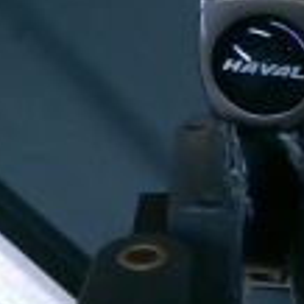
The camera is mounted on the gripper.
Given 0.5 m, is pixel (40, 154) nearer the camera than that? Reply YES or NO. YES
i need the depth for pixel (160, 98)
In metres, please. roughly 0.270 m
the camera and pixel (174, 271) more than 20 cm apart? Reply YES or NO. NO
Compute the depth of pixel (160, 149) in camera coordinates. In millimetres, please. roughly 268 mm
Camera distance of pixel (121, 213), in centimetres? roughly 26.8 cm
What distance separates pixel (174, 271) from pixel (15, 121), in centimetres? roughly 21.9 cm
